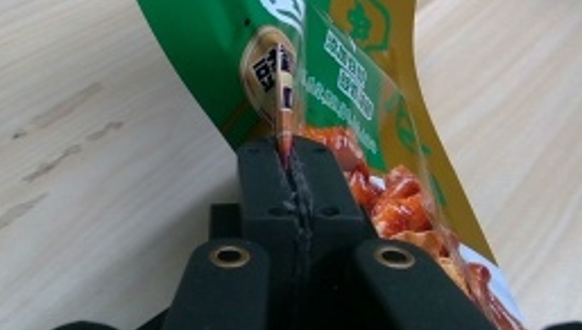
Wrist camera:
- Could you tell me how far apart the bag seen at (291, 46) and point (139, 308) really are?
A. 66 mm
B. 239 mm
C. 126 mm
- C
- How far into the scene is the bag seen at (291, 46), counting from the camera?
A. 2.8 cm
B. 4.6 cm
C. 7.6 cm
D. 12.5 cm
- D
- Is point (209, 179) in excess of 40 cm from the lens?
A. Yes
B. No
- B
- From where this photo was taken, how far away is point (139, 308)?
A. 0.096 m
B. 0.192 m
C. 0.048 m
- B
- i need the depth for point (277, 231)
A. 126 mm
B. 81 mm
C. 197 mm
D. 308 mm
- B
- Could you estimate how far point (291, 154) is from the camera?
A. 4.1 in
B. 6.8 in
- A
